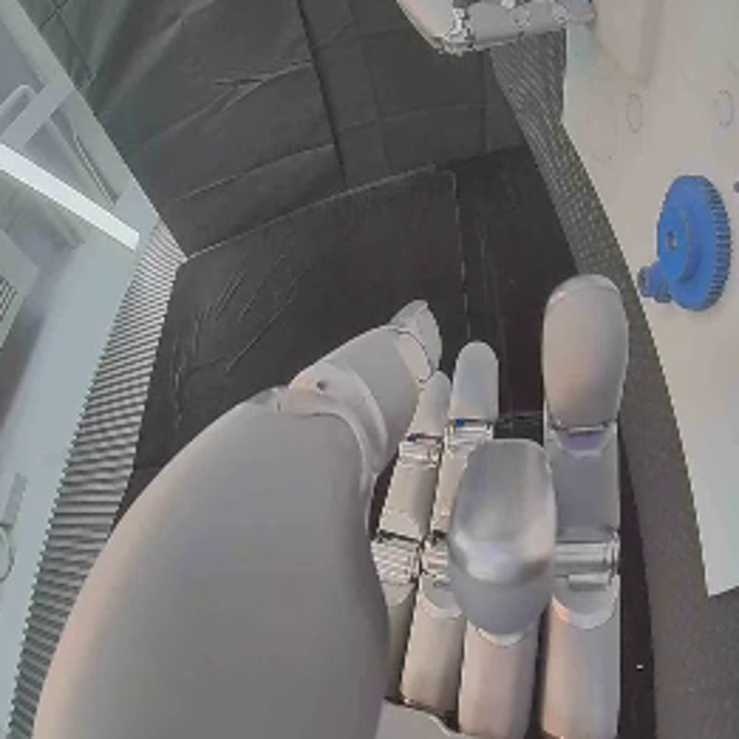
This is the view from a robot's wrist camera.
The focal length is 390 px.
Operator: Which would the camera see as farther away: the spot at column 646, row 717 or the spot at column 176, row 162?
Robot: The spot at column 176, row 162
Operator: i need the depth for the spot at column 131, row 267
Answer in centimetres.
Robot: About 151.8 cm
Operator: Give me the depth of the spot at column 644, row 615. Answer in centimetres.
Robot: About 47.7 cm
Operator: Estimate, in the real 3D scene, the distance from the spot at column 239, row 346 to the spot at column 644, row 615. Answer in centimetres.
Robot: About 106.9 cm
Operator: Checking: how far is the spot at column 162, row 295 from my camera right now (centimetres)?
Robot: About 133.6 cm
Operator: Distance of the spot at column 55, row 420 from camera < 200 cm? Return a boolean.
Robot: True
